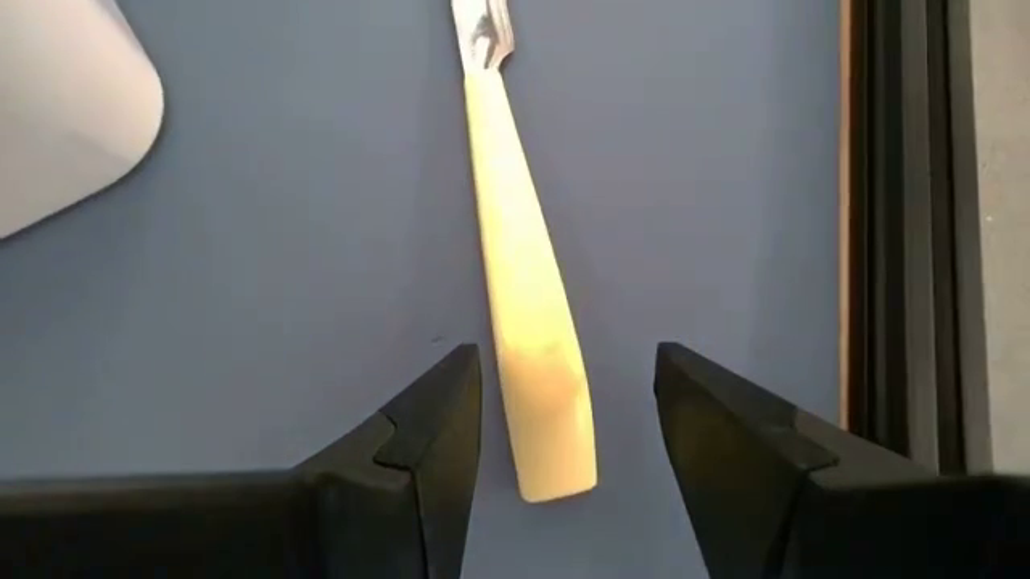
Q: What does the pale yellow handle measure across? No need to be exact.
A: 17 mm
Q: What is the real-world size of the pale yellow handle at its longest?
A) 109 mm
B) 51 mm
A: A
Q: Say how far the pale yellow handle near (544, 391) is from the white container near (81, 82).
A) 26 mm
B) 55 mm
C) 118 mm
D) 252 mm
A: C
